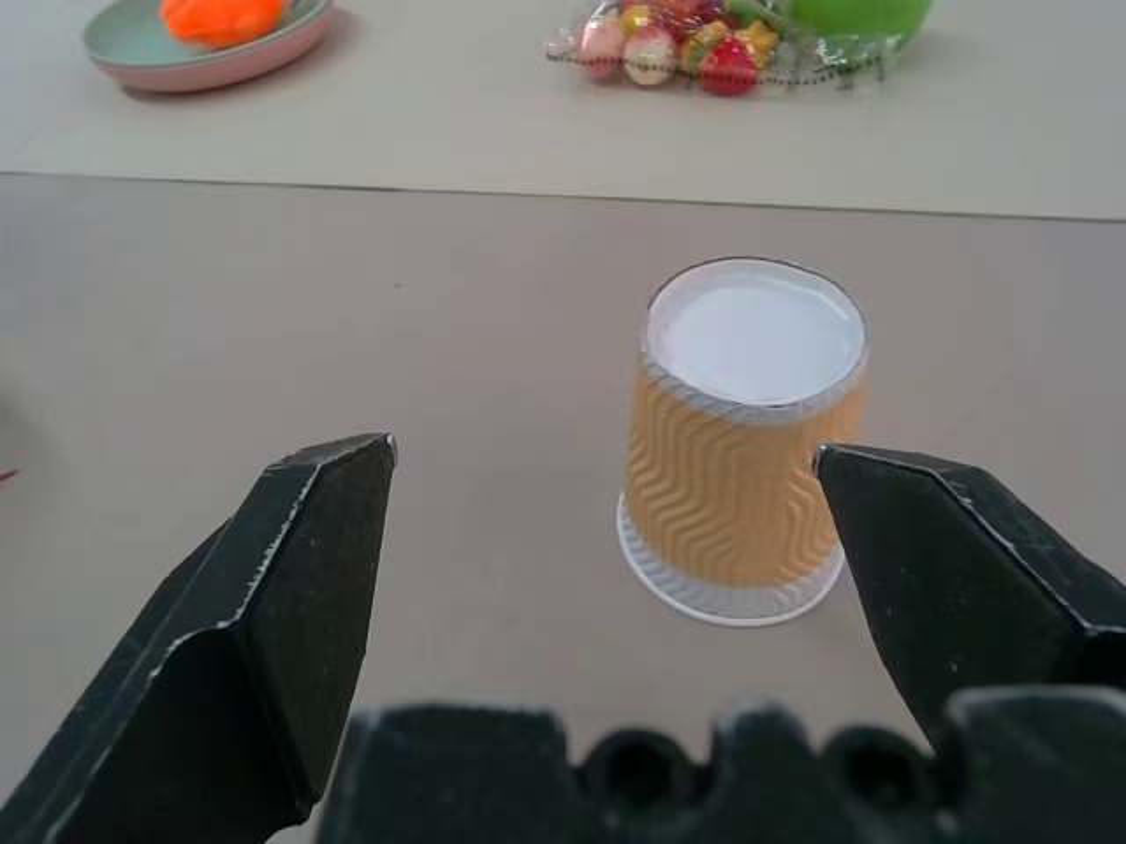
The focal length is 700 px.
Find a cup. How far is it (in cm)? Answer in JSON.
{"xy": [746, 465], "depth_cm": 16.2}
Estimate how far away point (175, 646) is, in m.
0.056
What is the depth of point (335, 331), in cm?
31.4
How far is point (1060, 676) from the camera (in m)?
0.060
